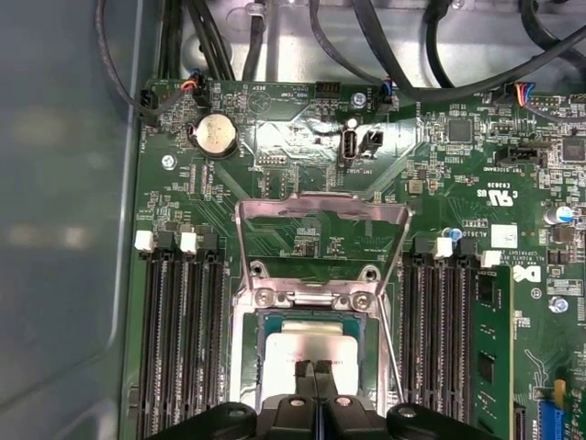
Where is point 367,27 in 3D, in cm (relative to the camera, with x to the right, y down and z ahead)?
(2.8, -7.2, 13.5)

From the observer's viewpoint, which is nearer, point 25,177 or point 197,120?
point 25,177

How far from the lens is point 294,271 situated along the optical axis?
180mm

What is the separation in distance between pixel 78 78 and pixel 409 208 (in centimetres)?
15.6

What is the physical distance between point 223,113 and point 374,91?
0.08 metres

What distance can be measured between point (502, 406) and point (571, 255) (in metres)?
0.09

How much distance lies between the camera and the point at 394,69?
153mm

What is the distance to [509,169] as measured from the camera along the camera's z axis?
18.5 cm

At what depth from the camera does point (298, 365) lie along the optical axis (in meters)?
0.16

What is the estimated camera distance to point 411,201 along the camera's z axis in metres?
0.18

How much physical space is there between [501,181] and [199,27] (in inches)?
7.13

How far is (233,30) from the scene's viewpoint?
21.0 centimetres

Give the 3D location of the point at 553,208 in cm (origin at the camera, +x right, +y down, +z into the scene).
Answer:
(12.8, -0.5, 17.8)

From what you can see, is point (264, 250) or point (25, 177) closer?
point (25, 177)

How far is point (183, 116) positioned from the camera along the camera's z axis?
0.614 ft

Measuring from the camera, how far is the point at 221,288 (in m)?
0.18

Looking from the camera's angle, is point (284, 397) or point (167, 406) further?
point (167, 406)

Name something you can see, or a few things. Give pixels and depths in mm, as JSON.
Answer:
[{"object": "motherboard socket", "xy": [245, 368], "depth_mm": 173}, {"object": "cpu", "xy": [295, 343], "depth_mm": 168}]
